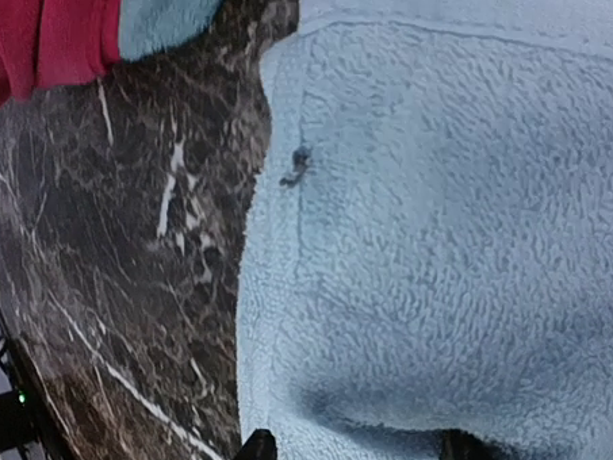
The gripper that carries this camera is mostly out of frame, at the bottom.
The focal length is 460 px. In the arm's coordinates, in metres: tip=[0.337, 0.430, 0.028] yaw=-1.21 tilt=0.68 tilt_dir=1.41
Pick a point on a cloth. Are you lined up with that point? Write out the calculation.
Cloth: pixel (527, 225)
Going straight down, the gripper lands at: (374, 441)
Error right in the picture: about 0.030 m
Error up in the picture: about 0.052 m
Picture right, in the arm's axes = (cos(yaw), sin(yaw)) = (cos(-1.21), sin(-1.21)) = (0.353, -0.936)
Picture up, in the arm's axes = (-sin(yaw), cos(yaw)) = (0.936, 0.353)
Move = error right * picture right + error up * picture up = 0.030 * (0.353, -0.936) + 0.052 * (0.936, 0.353) = (0.059, -0.010) m
Goal = tip + move = (0.337, 0.430) + (0.059, -0.010) = (0.396, 0.420) m
Distance to move = sqrt(0.059^2 + (-0.010)^2) = 0.060 m
Lined up (within 0.02 m)? 0.060 >= 0.02, so no
